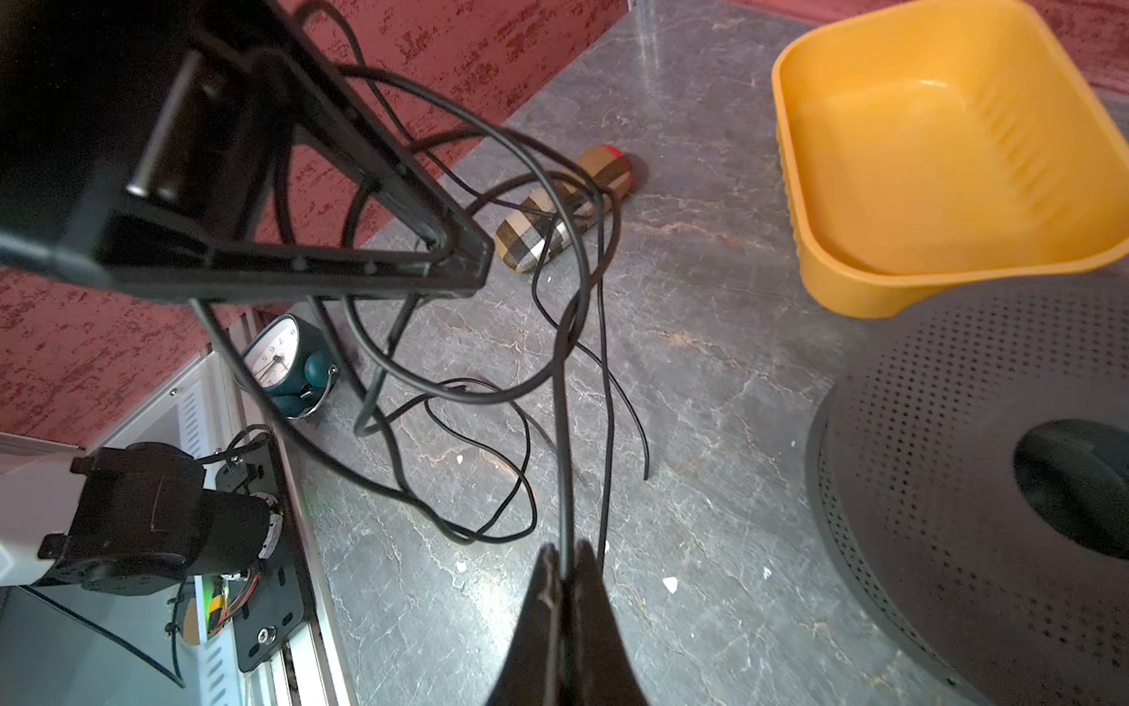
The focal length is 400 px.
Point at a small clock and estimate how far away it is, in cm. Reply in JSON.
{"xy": [291, 369], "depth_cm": 39.6}
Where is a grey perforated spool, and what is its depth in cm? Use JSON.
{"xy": [1005, 356], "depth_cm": 19.9}
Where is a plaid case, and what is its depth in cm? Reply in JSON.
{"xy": [523, 233], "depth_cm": 39.3}
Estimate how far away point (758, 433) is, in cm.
28.2
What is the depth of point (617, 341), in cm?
34.9
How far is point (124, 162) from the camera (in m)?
0.069
